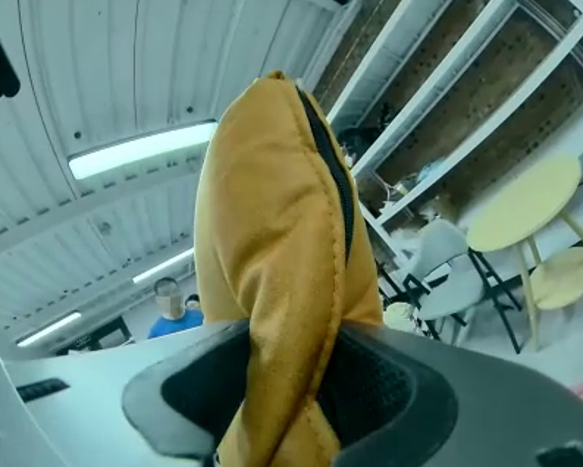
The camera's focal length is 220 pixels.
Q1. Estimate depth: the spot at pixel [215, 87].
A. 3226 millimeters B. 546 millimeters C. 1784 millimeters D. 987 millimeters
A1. C

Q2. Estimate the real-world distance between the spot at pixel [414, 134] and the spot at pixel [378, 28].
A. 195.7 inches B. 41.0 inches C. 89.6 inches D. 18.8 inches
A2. B

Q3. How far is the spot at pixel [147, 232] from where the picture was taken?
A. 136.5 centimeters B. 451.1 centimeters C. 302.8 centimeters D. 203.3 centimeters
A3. C

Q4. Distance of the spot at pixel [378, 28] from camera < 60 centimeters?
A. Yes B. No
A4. B

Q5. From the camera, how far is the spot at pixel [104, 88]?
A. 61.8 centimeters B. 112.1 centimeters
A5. B

